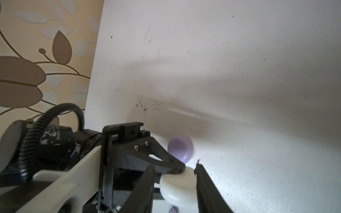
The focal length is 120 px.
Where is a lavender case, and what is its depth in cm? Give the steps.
Pixel: (180, 148)
Opposite edges: (169, 139), (192, 154)
Size in pixels = sqrt((192 - 169)^2 + (154 - 139)^2) = 27 px
Real size: about 4.8 cm
Distance = focal length * real size / size in pixels = 120 * 4.8 / 27 = 21.3 cm
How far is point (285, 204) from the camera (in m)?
0.149
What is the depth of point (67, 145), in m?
0.167
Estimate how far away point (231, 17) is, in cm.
20.6
